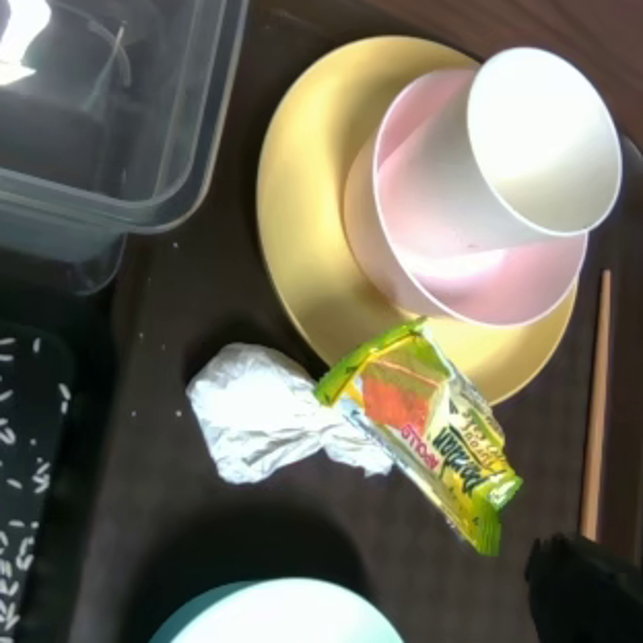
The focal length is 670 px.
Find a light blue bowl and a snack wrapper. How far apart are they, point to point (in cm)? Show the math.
Light blue bowl: at (281, 641), depth ≈ 27.4 cm
Snack wrapper: at (398, 388), depth ≈ 27.9 cm
Gap in the image plane ≈ 11.5 cm
Depth gap = 27.9 − 27.4 = 0.5 cm
Total distance = √(gap in the image plane² + depth gap²) = √(11.5² + 0.5²) = 11.5 cm
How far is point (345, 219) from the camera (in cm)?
31.9
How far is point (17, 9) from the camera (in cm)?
27.7
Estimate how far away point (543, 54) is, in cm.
25.9
